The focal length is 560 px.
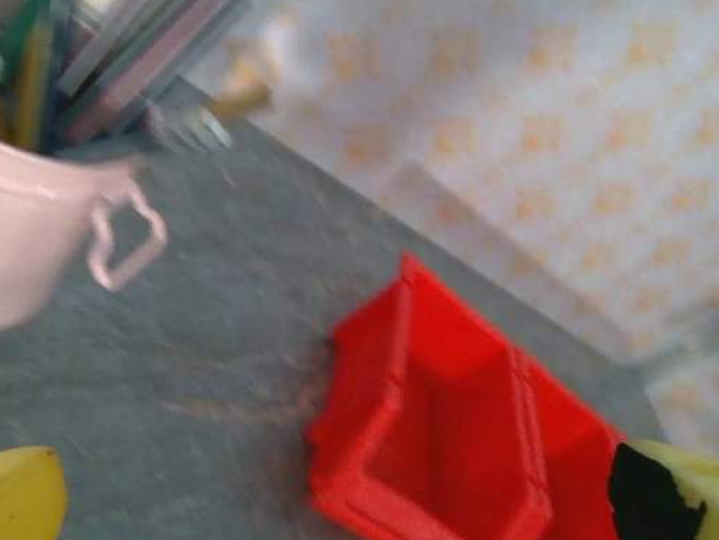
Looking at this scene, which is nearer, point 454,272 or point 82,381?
point 82,381

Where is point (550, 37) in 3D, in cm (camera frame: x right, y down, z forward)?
(17.7, -21.6, 52.2)

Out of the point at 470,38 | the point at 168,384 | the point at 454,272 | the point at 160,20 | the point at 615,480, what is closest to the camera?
the point at 615,480

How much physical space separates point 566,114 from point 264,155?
0.316 meters

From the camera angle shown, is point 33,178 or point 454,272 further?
point 454,272

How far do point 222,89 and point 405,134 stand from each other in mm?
191

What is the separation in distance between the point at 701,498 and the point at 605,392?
0.744 metres

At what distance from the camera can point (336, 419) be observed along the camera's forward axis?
32.4 cm

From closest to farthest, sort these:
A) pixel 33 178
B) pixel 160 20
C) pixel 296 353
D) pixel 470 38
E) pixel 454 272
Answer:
1. pixel 33 178
2. pixel 160 20
3. pixel 296 353
4. pixel 470 38
5. pixel 454 272

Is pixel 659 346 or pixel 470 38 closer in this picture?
pixel 470 38

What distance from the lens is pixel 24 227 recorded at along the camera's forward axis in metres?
0.198

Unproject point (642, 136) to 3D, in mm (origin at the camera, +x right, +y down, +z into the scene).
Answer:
(304, -145, 611)

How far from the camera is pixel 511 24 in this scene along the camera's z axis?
509 millimetres

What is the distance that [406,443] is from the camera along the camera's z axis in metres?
0.398

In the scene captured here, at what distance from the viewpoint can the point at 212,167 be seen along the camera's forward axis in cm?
43.6

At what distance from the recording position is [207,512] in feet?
0.878

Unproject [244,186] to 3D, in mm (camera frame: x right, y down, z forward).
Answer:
(-95, -68, 452)

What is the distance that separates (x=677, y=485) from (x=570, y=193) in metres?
0.626

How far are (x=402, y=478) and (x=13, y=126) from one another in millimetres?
304

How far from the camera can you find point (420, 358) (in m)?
0.445

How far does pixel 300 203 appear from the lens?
49.6 centimetres

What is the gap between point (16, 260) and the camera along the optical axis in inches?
8.36

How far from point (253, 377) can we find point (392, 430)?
116 mm
